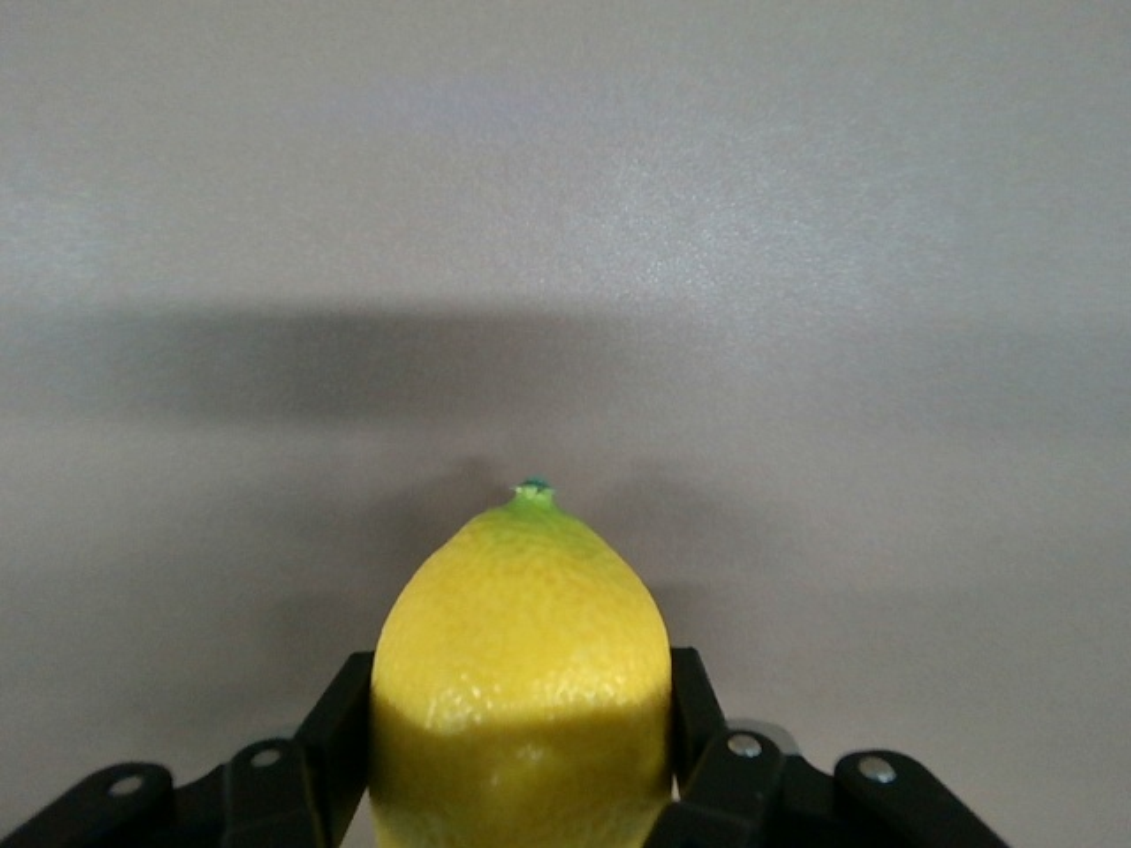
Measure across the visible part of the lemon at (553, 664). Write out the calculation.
Physical size ≈ 5.5 cm
Edges: (375, 664), (668, 664)
Apparent size = 668 − 375 = 293 px
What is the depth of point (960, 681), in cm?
19.8
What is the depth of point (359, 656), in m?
0.154
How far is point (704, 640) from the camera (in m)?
0.195
